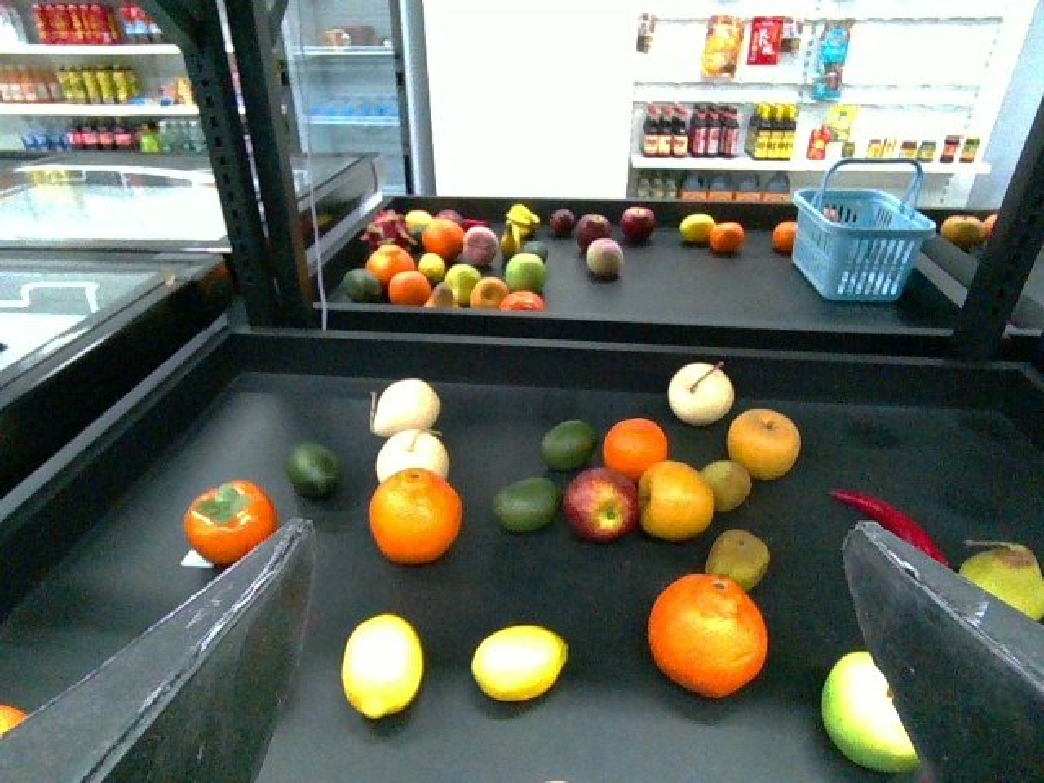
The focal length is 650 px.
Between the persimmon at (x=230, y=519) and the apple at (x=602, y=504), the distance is 39 cm.
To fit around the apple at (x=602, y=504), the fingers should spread 8 cm.
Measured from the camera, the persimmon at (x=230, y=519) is 67 cm away.
